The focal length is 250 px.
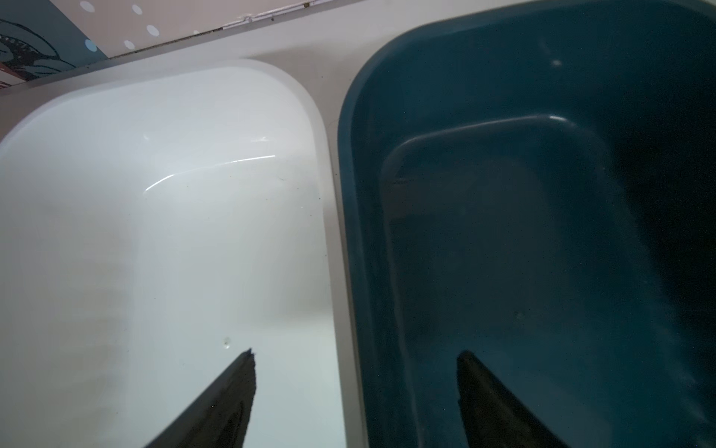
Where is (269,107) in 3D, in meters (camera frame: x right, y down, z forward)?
(-0.047, -0.056, 0.135)

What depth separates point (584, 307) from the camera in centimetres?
13.4

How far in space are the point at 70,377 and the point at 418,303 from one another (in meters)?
0.21

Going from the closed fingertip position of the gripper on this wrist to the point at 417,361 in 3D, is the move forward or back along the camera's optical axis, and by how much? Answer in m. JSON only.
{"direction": "forward", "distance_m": 0.039}

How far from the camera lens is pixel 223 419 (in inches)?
2.84

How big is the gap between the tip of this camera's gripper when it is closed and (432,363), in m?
0.06

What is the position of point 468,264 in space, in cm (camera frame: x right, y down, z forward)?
(6.2, 2.3, 14.1)

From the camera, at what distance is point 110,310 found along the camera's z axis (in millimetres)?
155

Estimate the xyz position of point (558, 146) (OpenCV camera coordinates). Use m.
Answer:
(0.123, -0.042, 0.154)

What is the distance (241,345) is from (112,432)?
0.280 ft

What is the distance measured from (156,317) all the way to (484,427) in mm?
177

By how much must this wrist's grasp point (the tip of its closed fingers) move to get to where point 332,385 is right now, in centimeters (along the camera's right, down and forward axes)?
(-1.2, 3.3, 4.1)

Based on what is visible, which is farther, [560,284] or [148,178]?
[148,178]

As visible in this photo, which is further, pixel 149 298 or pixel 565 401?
pixel 149 298

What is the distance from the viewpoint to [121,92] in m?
0.12

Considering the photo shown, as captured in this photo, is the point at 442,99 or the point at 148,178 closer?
the point at 442,99

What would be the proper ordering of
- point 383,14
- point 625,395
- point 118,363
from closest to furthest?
1. point 625,395
2. point 118,363
3. point 383,14

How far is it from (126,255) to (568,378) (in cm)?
26.3

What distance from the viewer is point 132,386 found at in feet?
0.48

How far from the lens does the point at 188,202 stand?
0.540ft

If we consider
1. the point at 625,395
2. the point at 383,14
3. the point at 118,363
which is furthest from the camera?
the point at 383,14

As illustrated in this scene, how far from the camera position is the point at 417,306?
0.457 feet

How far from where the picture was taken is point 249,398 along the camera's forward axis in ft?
0.29

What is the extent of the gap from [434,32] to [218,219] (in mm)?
152

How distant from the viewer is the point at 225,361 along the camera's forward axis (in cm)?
14.2

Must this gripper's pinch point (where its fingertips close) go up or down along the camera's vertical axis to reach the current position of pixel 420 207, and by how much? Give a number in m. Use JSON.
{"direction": "up", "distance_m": 0.057}

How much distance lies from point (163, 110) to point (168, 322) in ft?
0.37
